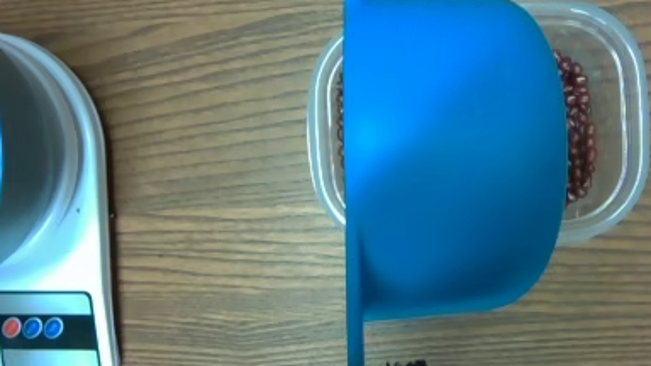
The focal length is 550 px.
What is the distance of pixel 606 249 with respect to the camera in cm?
31.3

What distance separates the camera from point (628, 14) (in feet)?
1.01

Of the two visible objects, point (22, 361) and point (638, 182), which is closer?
point (638, 182)

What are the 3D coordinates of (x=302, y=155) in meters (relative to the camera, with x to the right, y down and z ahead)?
(-0.013, -0.017, 0.346)

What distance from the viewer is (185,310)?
1.188ft

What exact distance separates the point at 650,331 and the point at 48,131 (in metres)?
0.36

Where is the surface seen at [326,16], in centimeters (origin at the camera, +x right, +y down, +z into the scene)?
(0.1, -10.2, 34.3)

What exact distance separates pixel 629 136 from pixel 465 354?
16.3 centimetres

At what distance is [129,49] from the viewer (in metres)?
0.37

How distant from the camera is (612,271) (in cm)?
31.2

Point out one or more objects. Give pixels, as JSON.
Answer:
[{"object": "scoop", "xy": [451, 155]}]

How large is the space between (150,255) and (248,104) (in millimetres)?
117

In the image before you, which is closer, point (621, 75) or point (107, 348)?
point (621, 75)

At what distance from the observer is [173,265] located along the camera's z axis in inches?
14.29

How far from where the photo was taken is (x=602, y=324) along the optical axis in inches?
12.34

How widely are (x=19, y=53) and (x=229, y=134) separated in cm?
12.7

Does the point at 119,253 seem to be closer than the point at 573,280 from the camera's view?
No

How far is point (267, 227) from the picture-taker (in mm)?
351
